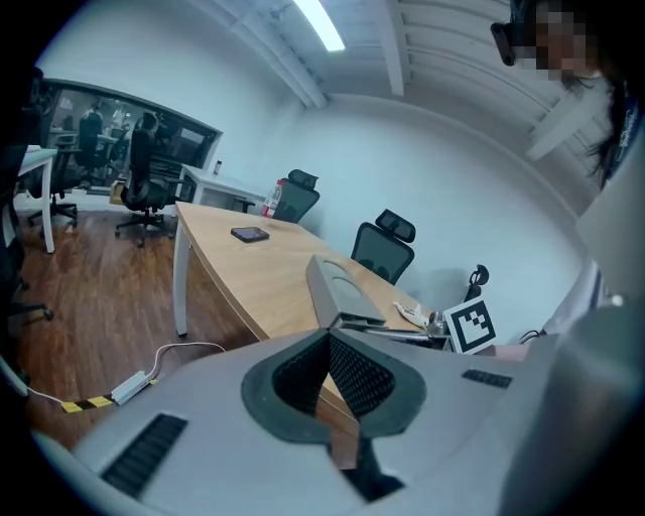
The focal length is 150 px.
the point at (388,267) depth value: 1.19 m
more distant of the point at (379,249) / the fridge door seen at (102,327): Not in the image
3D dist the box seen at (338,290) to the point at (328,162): 2.01 m
